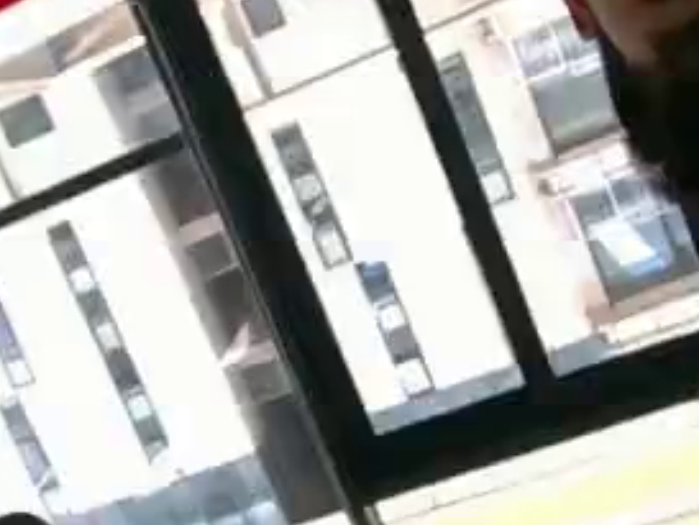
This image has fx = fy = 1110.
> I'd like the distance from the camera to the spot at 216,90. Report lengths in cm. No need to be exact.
344 cm
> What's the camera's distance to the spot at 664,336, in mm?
3636 mm
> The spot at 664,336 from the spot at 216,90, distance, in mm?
1590 mm
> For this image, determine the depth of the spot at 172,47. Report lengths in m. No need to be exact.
3.41 m
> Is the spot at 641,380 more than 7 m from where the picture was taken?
no
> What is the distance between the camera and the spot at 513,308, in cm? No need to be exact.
365 cm
